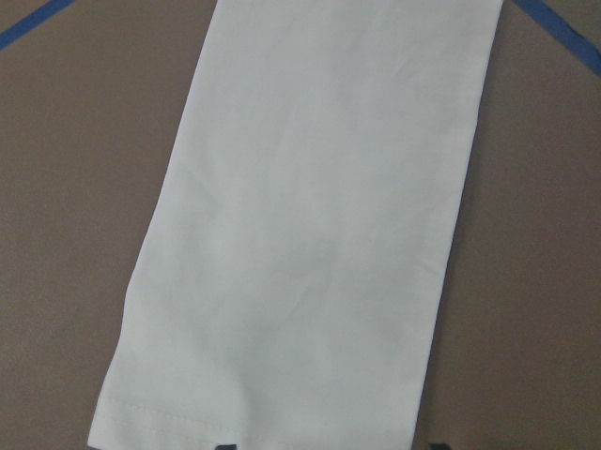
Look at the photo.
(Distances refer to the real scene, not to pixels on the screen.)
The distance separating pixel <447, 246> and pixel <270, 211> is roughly 0.073 metres.
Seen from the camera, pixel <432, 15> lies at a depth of 0.198 metres.
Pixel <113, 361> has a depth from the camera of 0.176 metres.
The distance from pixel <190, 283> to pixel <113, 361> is 0.043 metres.
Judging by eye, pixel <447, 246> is 0.172 metres from the camera.
